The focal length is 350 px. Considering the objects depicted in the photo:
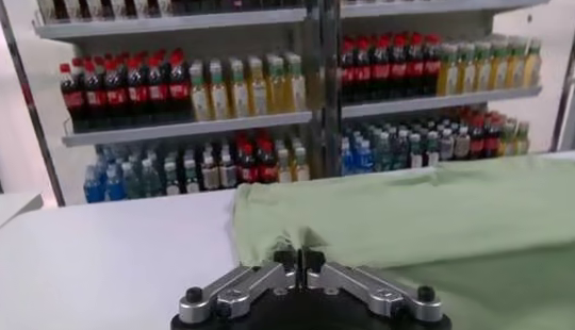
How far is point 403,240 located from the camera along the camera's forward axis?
36.7 centimetres

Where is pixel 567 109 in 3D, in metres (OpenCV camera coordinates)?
(1.077, -0.215, 1.361)

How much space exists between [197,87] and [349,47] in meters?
0.570

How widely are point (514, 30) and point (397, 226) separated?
159.5 cm

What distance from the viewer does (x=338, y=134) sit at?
122.8 centimetres

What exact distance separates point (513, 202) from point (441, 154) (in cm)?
108.6

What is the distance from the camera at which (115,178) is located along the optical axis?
1.241 metres

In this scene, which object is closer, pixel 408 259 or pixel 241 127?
pixel 408 259

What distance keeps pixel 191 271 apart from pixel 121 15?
107.1 centimetres

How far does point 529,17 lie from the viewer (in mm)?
1470

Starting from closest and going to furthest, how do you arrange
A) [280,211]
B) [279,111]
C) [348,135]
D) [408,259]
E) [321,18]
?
[408,259] → [280,211] → [321,18] → [279,111] → [348,135]

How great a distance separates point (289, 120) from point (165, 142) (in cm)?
54.2

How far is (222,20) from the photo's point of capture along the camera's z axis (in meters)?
1.140

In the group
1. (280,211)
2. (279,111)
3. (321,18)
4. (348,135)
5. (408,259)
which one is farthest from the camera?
(348,135)

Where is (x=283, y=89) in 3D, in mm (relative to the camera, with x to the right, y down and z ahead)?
(-15, -277, 1297)

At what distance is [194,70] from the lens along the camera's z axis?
1.204 metres

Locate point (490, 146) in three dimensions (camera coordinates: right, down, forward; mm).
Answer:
(845, -78, 1468)

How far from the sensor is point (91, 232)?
424mm

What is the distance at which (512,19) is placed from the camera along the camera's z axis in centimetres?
155.2

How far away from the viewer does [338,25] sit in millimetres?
1141

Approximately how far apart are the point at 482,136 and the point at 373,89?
51.1cm

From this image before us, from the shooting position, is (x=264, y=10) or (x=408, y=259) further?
(x=264, y=10)
